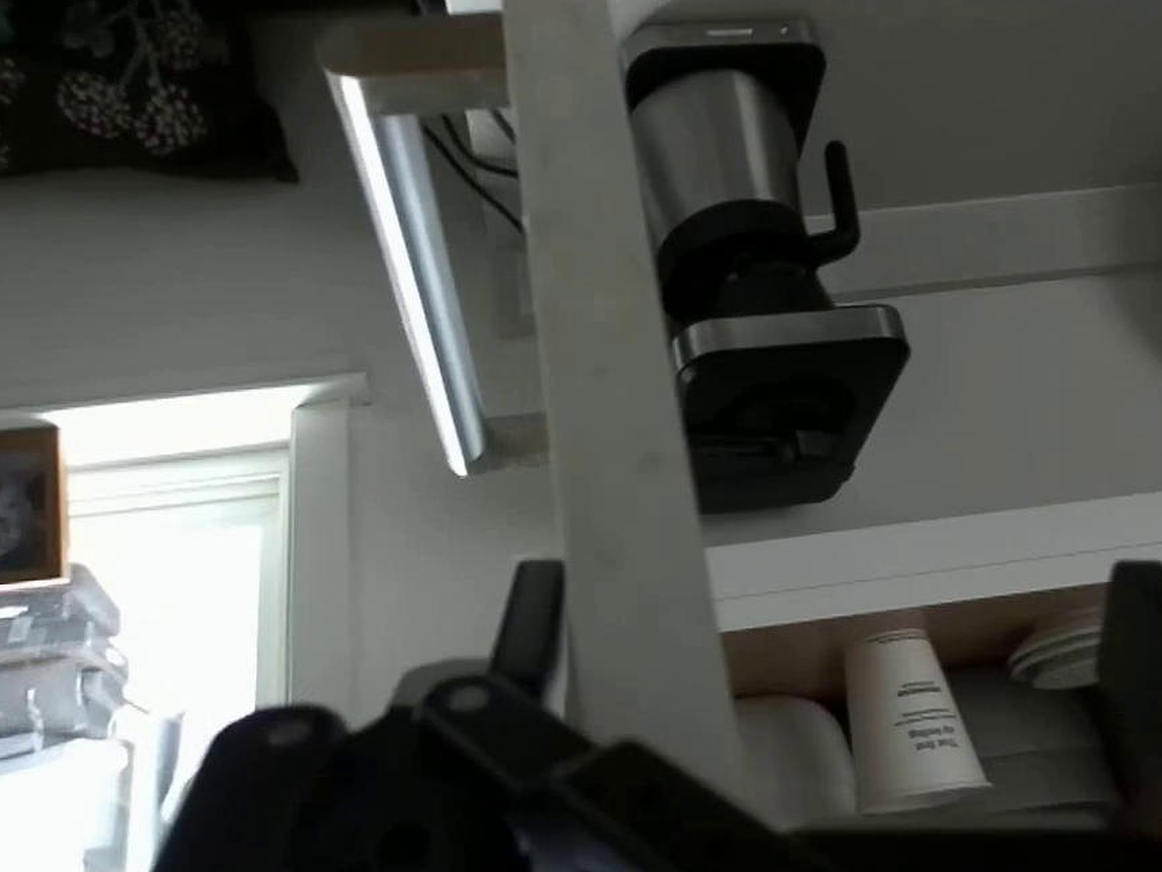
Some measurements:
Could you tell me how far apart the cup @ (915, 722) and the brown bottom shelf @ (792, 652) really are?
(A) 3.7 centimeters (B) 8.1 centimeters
(B)
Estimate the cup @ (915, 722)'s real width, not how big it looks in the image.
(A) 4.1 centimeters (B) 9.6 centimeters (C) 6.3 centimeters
(C)
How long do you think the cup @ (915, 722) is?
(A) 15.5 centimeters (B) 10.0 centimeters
(B)
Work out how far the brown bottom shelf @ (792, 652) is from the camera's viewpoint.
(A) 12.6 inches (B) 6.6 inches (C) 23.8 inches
(C)
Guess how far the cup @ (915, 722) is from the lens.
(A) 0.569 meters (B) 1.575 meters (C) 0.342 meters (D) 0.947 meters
(A)
